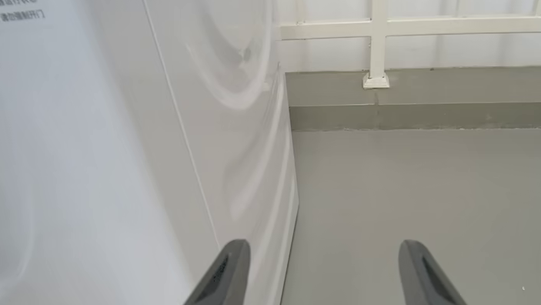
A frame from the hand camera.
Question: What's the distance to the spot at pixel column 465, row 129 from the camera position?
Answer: 103.3 cm

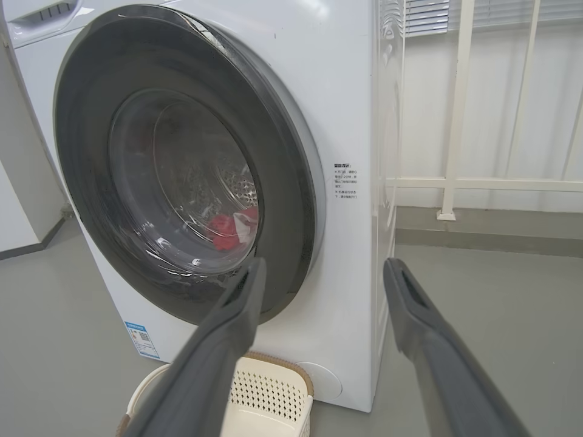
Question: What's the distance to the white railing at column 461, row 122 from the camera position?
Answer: 113.1 cm

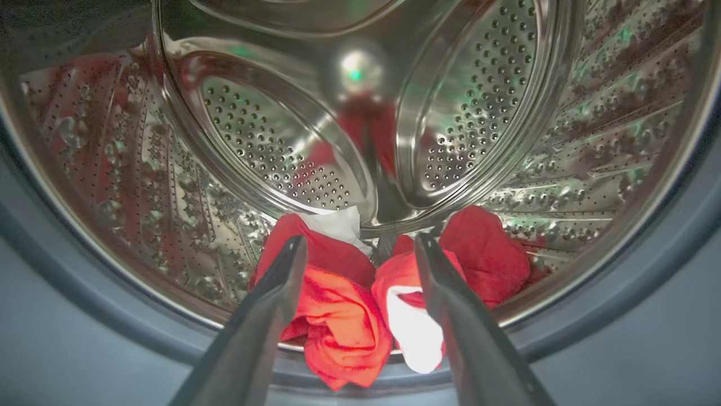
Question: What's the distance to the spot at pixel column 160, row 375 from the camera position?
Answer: 16.2 cm

